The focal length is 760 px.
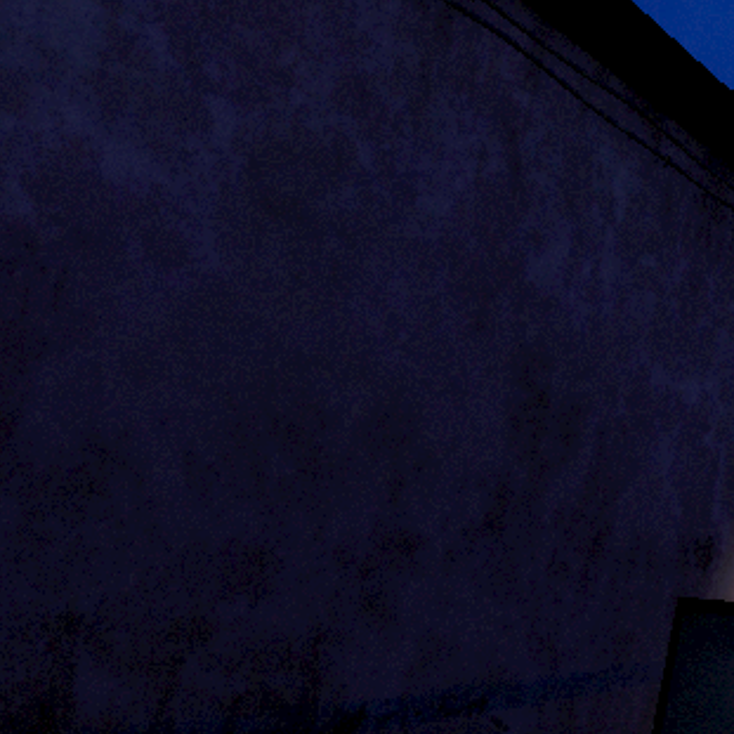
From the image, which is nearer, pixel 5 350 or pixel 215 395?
pixel 5 350

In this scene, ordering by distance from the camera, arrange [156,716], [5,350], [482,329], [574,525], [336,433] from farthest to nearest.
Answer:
1. [574,525]
2. [482,329]
3. [336,433]
4. [156,716]
5. [5,350]

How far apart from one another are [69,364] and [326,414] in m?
0.80

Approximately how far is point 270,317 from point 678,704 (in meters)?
3.14

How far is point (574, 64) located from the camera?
10.6 ft

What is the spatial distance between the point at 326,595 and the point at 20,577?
95 centimetres

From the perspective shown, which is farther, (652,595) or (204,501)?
(652,595)

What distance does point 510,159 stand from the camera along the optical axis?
10.1 feet

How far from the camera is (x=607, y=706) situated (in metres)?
3.43

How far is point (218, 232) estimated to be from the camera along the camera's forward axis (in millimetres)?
2479

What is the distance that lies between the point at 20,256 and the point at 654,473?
9.26 ft

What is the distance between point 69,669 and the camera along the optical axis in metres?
2.23

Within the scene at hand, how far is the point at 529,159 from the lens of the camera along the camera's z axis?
3.13m

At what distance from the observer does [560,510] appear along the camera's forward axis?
324 cm

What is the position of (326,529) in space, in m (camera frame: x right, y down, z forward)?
(-0.13, 0.58, 2.65)

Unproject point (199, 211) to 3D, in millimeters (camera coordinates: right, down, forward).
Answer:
(-477, -445, 2452)

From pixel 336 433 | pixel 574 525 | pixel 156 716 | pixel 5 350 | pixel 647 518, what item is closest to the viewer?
pixel 5 350

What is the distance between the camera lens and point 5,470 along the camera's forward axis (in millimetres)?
2173

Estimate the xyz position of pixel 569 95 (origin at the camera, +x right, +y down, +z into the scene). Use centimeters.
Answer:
(87, -112, 325)

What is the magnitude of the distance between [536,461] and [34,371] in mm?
1911

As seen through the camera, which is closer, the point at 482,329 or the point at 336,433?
the point at 336,433

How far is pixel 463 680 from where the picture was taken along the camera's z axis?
296 centimetres

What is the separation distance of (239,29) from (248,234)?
1.96 ft
